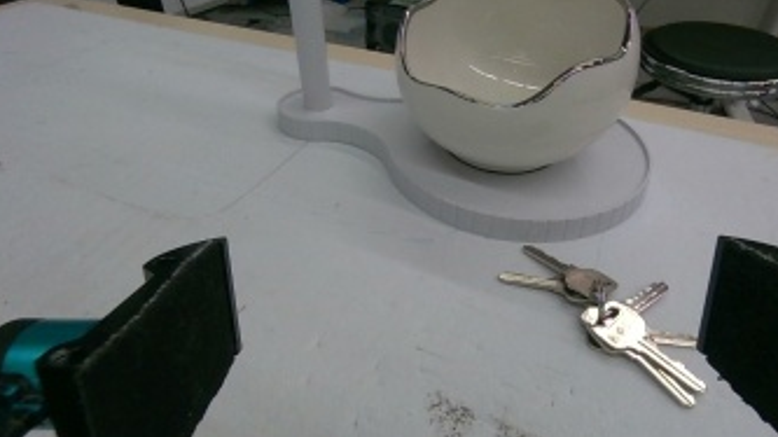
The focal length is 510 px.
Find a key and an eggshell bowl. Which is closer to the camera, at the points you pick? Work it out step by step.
Key: pixel (582, 279), depth ≈ 24.8 cm
Eggshell bowl: pixel (517, 43), depth ≈ 32.5 cm
Comparison: 24.8 < 32.5
Closer: key
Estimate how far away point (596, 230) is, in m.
0.282
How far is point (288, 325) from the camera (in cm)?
23.1
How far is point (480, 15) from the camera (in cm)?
32.0
